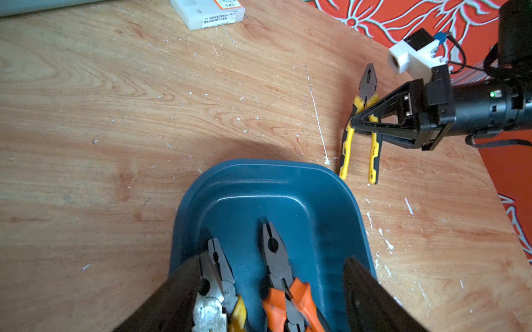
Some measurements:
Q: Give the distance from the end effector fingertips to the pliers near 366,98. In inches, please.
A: 11.1
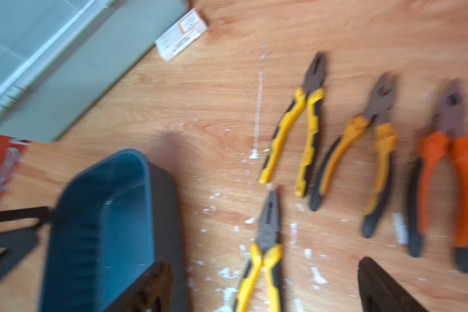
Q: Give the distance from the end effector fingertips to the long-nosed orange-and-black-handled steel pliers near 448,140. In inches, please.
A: 8.4
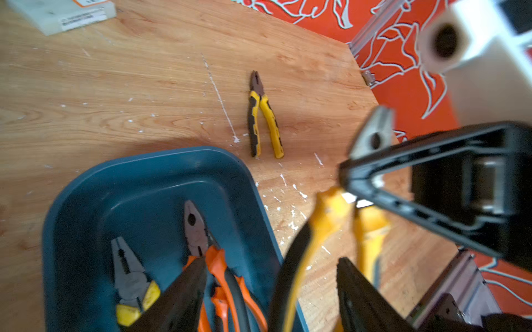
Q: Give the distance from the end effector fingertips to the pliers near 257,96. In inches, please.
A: 11.9
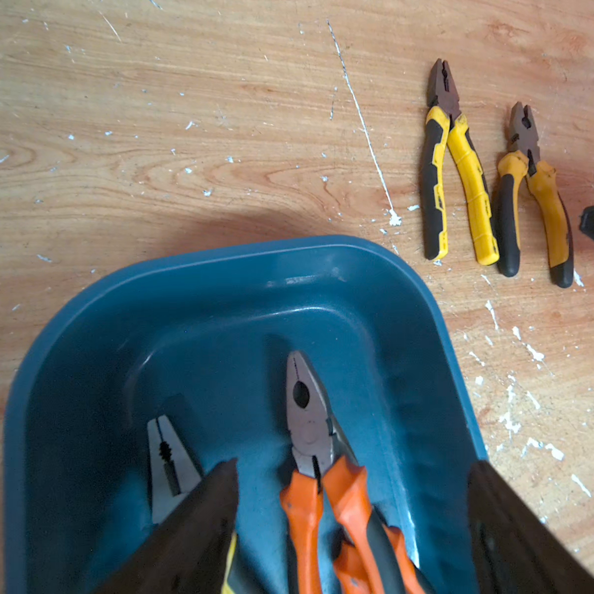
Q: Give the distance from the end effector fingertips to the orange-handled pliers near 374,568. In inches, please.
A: 3.5
